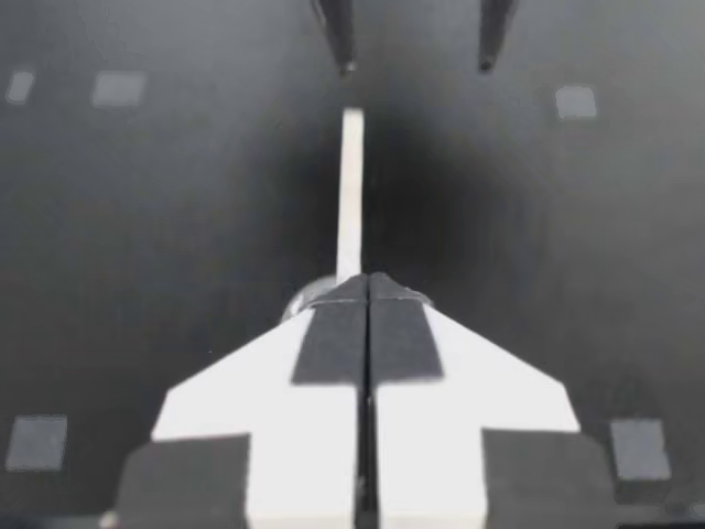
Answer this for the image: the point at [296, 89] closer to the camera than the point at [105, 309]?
no
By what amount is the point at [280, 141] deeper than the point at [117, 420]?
6.2 cm
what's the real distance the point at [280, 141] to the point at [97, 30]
11.4 cm
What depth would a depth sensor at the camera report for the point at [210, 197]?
29.7 cm
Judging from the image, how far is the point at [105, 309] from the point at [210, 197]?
6.3 cm
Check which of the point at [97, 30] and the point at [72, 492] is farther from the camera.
the point at [97, 30]
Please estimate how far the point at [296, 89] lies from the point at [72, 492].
19.3 cm
